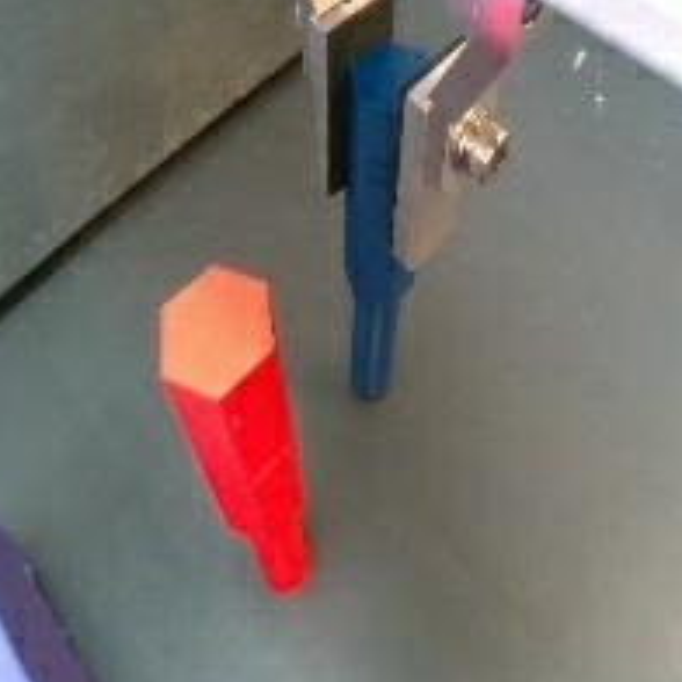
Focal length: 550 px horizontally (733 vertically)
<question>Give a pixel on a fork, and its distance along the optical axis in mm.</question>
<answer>I can't answer that: there isn't a fork in the photo.</answer>
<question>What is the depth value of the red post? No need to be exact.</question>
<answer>The red post sits about 99 millimetres away.</answer>
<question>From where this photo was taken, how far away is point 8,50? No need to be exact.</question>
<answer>Looks like 223 millimetres.</answer>
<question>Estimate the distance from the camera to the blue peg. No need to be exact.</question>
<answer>Approximately 166 millimetres.</answer>
